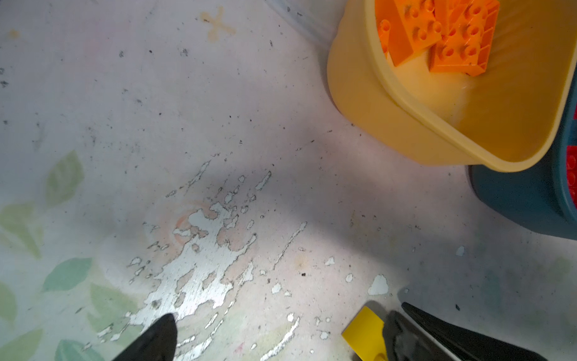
the spot at [306, 331] range from camera (cm): 16
depth diff the spot at [346, 132] - the spot at [174, 84] (cm): 4
range to the spot at [91, 164] (cm): 12
distance from the spot at [442, 87] to the spot at [306, 331] (cm): 24
the spot at [442, 87] depth (from camera) (cm): 21
depth at the spot at [302, 89] (cm): 17
distance from camera to the spot at [207, 97] (cm): 15
